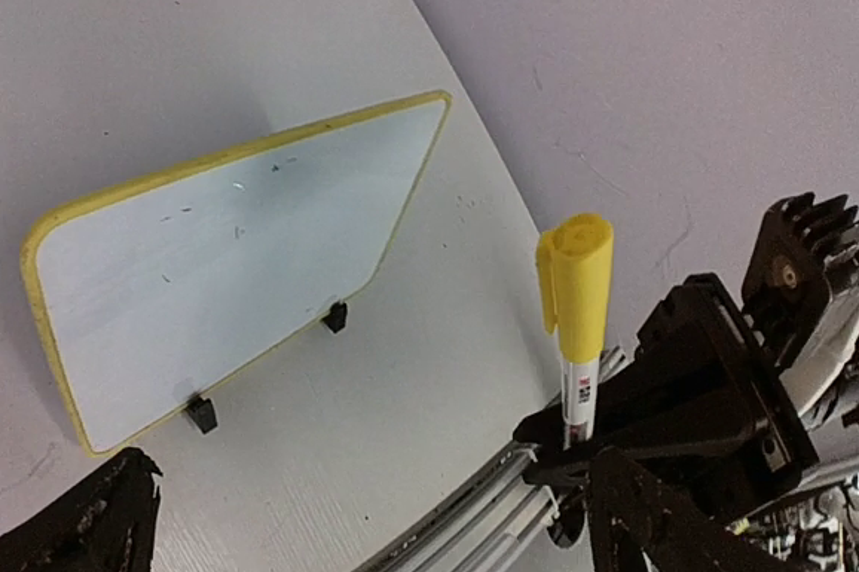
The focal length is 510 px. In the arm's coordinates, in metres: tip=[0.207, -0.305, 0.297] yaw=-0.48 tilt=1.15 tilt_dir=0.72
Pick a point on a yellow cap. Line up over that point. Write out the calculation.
Yellow cap: at (574, 253)
Spot straight below the gripper: (110, 479)
Gap right in the picture ≈ 0.010 m
Gap up in the picture ≈ 0.035 m
Picture right, in the arm's axes = (cos(yaw), sin(yaw)) = (cos(-0.48), sin(-0.48)) = (0.887, -0.462)
Picture up, in the arm's axes = (-sin(yaw), cos(yaw)) = (0.462, 0.887)
Move = gap right × picture right + gap up × picture up = 0.010 × (0.887, -0.462) + 0.035 × (0.462, 0.887) = (0.025, 0.026) m
Goal = tip + move = (0.207, -0.305) + (0.025, 0.026) = (0.232, -0.279) m
Distance to move = √(0.025² + 0.026²) = 0.036 m
Lined up to begin with (within 0.02 m)? 0.036 ≥ 0.02, so no
